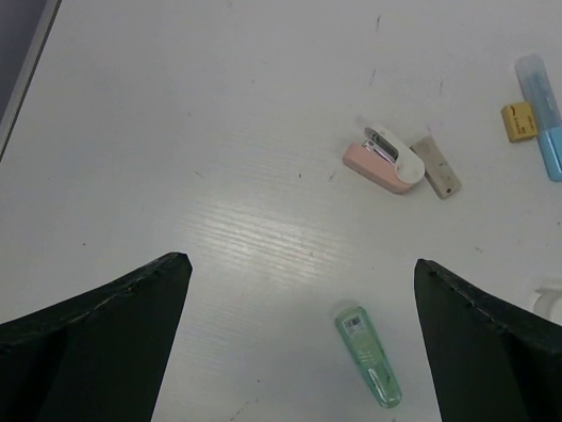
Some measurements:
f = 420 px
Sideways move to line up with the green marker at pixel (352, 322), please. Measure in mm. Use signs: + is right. 35
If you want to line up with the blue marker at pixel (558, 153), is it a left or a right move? right
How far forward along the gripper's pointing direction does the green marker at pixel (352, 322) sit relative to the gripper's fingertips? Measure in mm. 69
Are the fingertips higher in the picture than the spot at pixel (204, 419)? yes
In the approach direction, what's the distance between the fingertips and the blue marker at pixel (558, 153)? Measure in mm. 194
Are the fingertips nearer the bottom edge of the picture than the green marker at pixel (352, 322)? no
